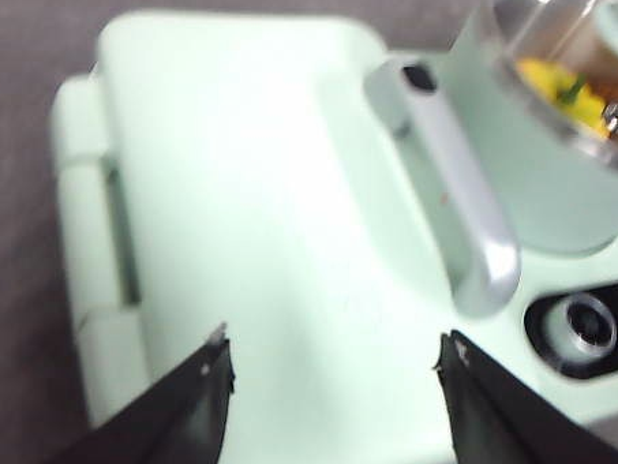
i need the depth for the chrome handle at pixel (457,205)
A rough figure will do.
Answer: By my estimate, the chrome handle at pixel (457,205) is 28 cm from the camera.
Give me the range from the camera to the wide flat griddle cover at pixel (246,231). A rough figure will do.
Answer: The estimated depth of the wide flat griddle cover at pixel (246,231) from the camera is 28 cm.
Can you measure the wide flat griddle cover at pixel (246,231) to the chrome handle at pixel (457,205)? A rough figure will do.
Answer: The estimated distance from the chrome handle at pixel (457,205) to the wide flat griddle cover at pixel (246,231) is 10 cm.
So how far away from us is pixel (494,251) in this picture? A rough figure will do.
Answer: The camera sees pixel (494,251) at a depth of 27 cm.
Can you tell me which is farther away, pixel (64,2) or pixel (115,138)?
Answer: From the camera's viewpoint, the farther of pixel (64,2) and pixel (115,138) is pixel (64,2).
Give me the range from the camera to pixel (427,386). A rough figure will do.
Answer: The estimated depth of pixel (427,386) from the camera is 26 cm.
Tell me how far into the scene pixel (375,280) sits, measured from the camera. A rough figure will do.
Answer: From the lens, pixel (375,280) is about 28 cm away.
